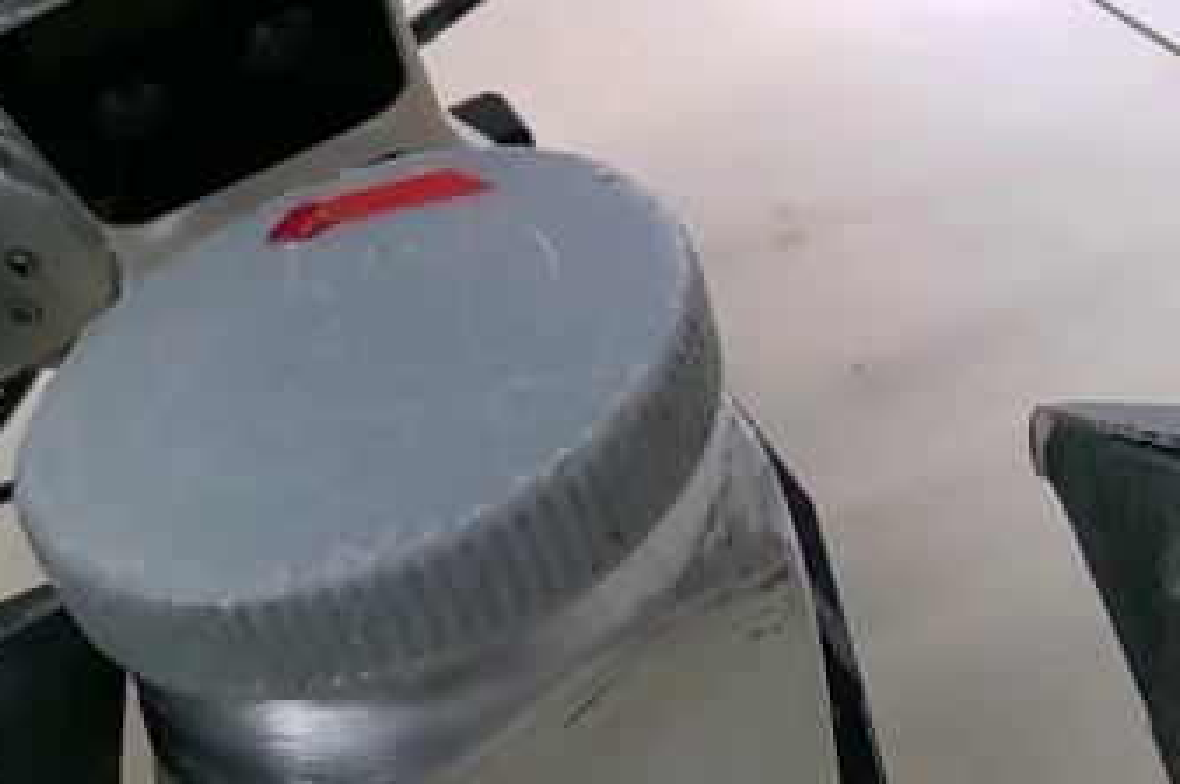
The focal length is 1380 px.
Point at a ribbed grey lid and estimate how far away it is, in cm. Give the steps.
Position in the image: (383, 421)
Opposite edges: (56, 586), (695, 267)
Apparent size = sqrt((695 - 56)**2 + (586 - 267)**2) = 714 px
Real size ~ 4.3 cm
Distance from the camera = focal length * real size / apparent size = 1380 * 4.3 / 714 = 8.3 cm
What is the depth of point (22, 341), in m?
0.263
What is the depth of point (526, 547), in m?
0.074
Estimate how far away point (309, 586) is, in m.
0.073
